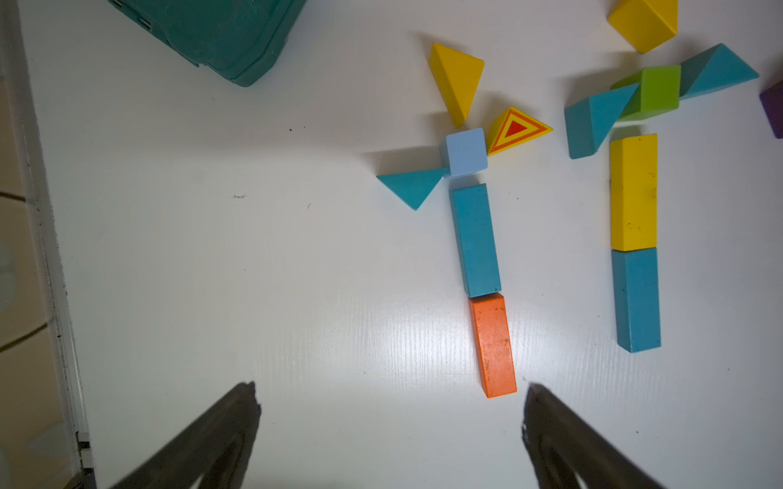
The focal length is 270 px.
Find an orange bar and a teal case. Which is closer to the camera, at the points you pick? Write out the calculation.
Orange bar: pixel (487, 306), depth ~ 24.4 cm
Teal case: pixel (229, 36), depth ~ 17.8 cm
Depths: 17.8 < 24.4
Closer to the camera: teal case
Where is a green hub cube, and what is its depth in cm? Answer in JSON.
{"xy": [656, 99], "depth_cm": 20.8}
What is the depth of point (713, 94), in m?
0.238
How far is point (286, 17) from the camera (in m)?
0.202
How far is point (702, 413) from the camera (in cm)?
27.7
